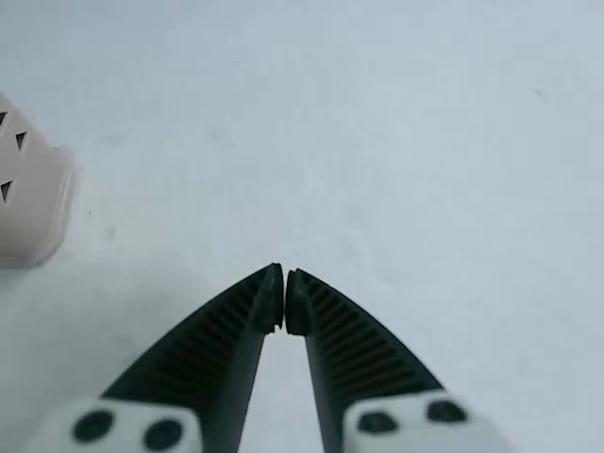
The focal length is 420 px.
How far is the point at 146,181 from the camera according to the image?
244mm

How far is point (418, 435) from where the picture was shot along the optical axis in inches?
2.87

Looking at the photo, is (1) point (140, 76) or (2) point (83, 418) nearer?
(2) point (83, 418)

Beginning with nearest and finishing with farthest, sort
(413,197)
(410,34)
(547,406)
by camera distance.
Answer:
(547,406) < (413,197) < (410,34)

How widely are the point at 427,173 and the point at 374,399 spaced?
0.184 meters

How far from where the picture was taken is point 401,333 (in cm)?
21.3

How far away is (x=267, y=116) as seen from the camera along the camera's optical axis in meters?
0.260

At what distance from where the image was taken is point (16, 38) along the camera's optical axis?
0.282 meters

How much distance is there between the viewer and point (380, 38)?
0.929ft

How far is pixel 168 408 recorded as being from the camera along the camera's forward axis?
0.076 meters

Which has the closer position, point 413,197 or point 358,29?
point 413,197

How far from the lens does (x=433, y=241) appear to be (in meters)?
0.231

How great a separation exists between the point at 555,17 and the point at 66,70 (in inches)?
12.86

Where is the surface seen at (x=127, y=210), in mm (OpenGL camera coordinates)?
(-102, 9, -237)

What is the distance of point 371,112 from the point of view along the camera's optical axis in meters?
0.262

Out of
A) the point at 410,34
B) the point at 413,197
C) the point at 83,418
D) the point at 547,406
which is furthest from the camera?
the point at 410,34

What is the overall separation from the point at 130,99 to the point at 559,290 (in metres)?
0.268

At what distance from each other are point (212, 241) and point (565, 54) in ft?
0.837

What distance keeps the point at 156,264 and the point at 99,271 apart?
29mm

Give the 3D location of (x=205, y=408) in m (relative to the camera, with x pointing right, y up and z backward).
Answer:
(-0.020, -0.035, -0.081)

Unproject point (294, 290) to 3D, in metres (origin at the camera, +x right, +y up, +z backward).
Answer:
(-0.005, -0.019, -0.125)

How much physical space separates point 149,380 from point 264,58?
236mm

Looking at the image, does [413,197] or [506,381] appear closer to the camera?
[506,381]
